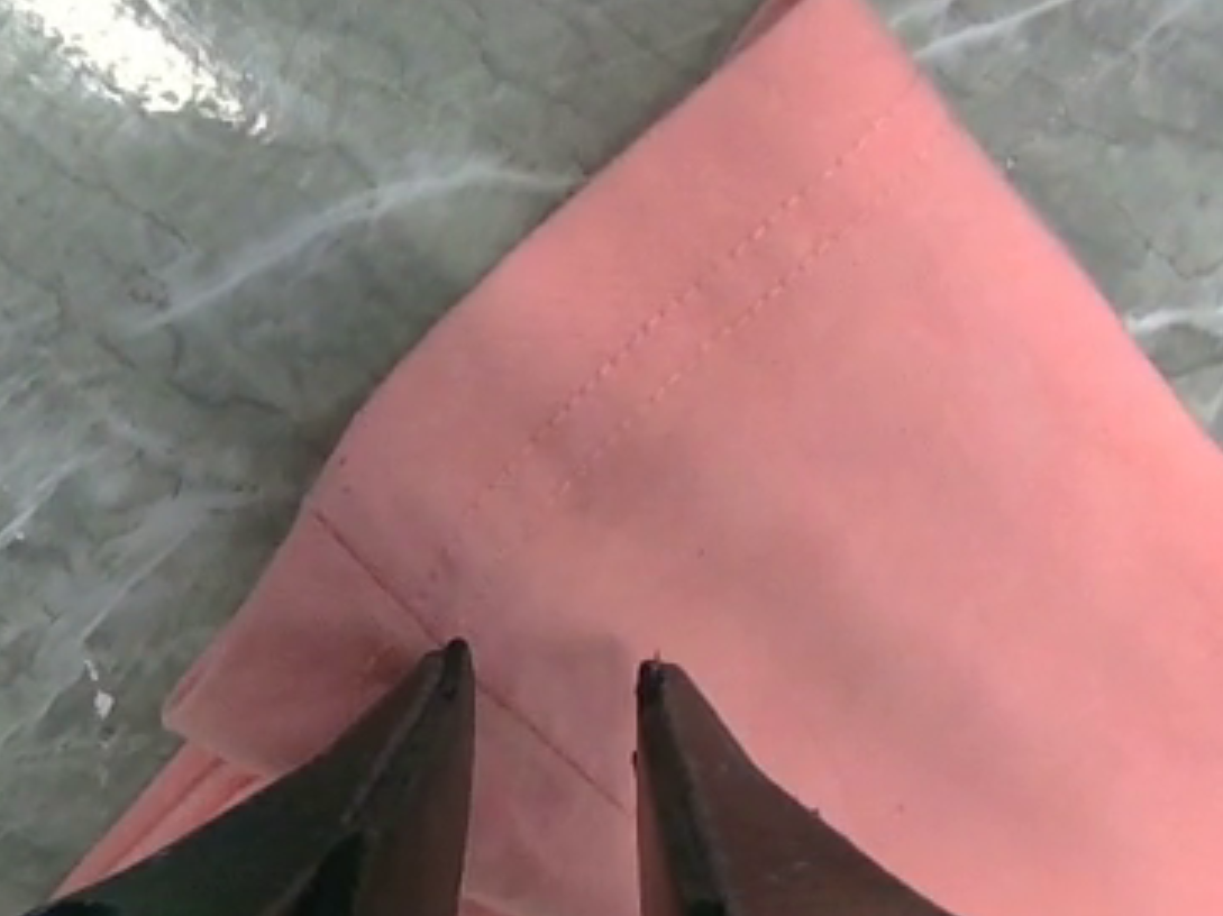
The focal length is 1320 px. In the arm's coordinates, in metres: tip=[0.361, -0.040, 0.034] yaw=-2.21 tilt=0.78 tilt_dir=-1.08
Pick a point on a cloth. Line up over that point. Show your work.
Cloth: at (793, 422)
Spot straight below the gripper: (487, 632)
Error right in the image ≈ 0.041 m
Error up in the image ≈ 0.025 m
Image right, in the arm's axes = (cos(yaw), sin(yaw)) = (cos(-2.21), sin(-2.21)) = (-0.597, -0.803)
Image up, in the arm's axes = (-sin(yaw), cos(yaw)) = (0.803, -0.597)
Move = error right × image right + error up × image up = 0.041 × (-0.597, -0.803) + 0.025 × (0.803, -0.597) = (-0.004, -0.048) m
Target = tip + move = (0.361, -0.040) + (-0.004, -0.048) = (0.357, -0.088) m
Length of the move = √((-0.004)² + (-0.048)²) = 0.048 m
Lined up before moving (within 0.02 m)? 0.048 ≥ 0.02, so no
